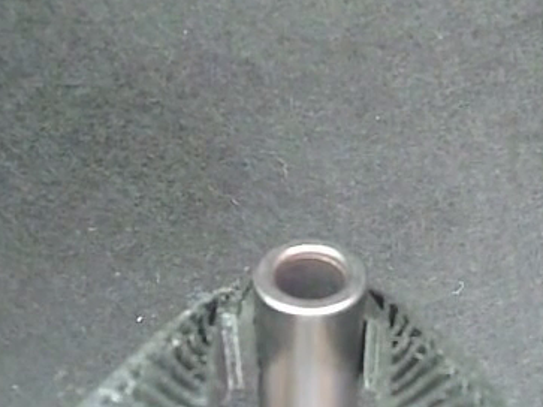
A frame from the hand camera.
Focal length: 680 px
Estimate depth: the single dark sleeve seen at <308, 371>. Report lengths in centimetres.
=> 11.8 centimetres
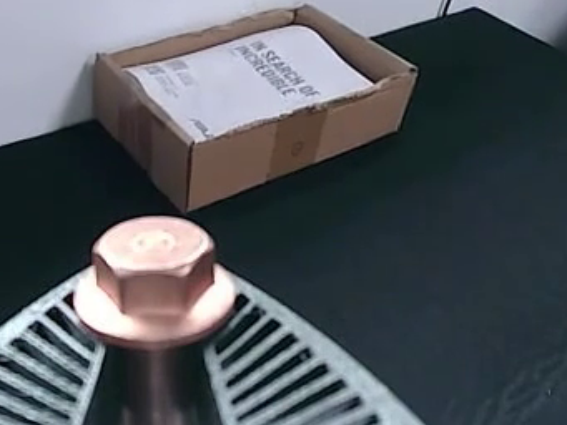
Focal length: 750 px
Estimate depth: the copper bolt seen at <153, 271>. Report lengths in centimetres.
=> 10.0 centimetres
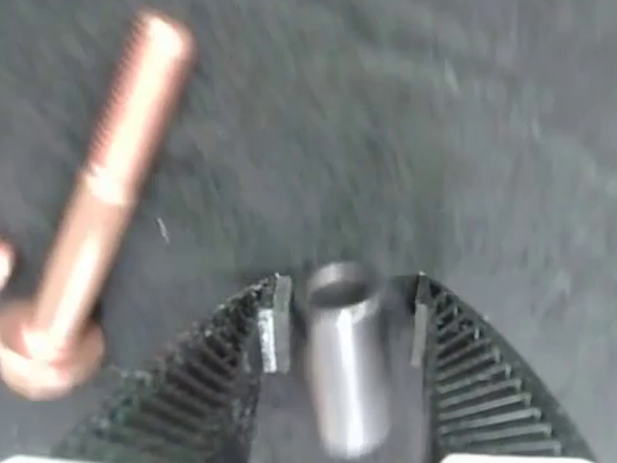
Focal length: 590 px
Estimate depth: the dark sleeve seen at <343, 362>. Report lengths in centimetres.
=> 11.8 centimetres
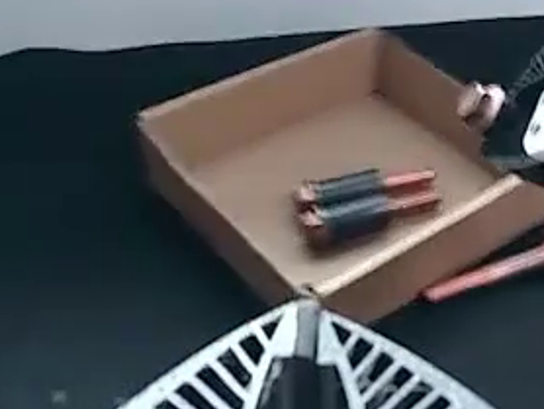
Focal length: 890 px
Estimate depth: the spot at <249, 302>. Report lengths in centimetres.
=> 38.8 centimetres
